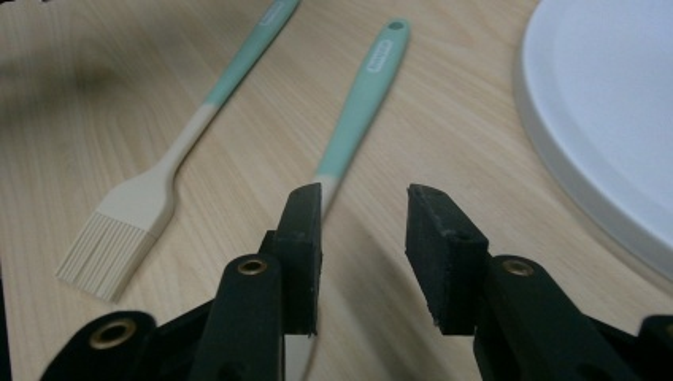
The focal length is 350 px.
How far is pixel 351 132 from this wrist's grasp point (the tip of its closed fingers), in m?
0.049

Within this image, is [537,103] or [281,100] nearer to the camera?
[537,103]

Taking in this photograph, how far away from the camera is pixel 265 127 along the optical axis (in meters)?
0.166

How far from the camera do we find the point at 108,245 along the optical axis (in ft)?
0.458

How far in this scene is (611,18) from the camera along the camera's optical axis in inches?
6.05

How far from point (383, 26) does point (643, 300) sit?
0.168 metres

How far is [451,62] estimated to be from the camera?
6.70 inches

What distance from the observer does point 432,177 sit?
13.9cm

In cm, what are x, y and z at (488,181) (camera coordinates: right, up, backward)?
(6.0, 0.4, -13.5)

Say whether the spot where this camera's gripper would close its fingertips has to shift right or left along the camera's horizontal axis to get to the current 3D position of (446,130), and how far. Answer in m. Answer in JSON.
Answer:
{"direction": "right", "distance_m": 0.040}

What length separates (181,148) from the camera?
0.163 meters

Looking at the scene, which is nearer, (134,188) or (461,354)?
(461,354)

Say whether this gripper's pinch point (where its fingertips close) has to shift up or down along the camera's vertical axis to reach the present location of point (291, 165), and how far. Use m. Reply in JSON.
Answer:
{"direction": "up", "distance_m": 0.020}

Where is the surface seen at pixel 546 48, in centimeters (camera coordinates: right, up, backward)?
(9.3, 6.3, -15.0)

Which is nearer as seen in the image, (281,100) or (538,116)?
(538,116)

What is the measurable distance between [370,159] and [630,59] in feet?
0.374

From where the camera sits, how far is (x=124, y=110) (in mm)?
188

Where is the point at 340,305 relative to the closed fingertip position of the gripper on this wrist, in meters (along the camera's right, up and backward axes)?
(-0.007, -0.031, -0.007)

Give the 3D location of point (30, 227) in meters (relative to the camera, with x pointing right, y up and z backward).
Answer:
(-0.139, -0.017, -0.157)

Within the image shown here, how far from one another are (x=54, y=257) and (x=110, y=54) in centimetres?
13.7

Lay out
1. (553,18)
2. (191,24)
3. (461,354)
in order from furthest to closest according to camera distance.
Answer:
(191,24)
(553,18)
(461,354)

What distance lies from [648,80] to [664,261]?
75mm

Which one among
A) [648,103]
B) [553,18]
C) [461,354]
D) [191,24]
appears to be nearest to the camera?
[461,354]

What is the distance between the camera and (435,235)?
0.075 m

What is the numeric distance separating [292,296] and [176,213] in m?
0.096

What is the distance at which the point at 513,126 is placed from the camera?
14.6 centimetres

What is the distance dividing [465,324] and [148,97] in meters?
0.194
